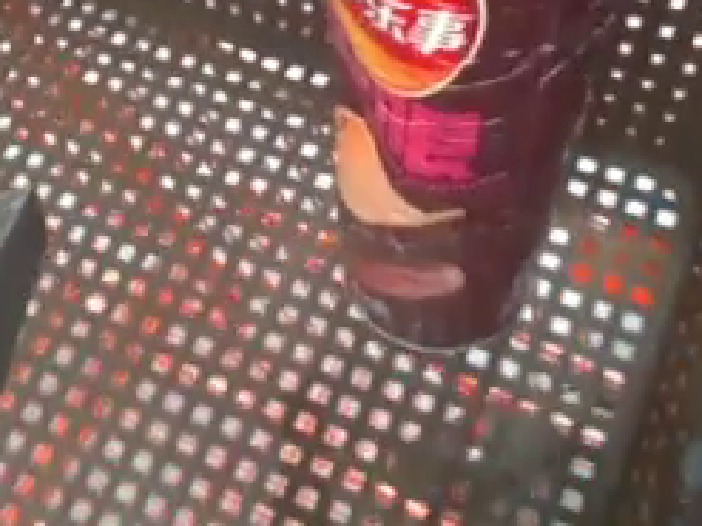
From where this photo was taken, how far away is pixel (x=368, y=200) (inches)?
9.3
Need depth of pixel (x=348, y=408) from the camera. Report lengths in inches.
12.1
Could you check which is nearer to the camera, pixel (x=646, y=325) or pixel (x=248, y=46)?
pixel (x=646, y=325)
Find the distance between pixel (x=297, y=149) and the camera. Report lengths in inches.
13.9
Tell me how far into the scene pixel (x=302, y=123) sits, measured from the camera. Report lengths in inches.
14.1
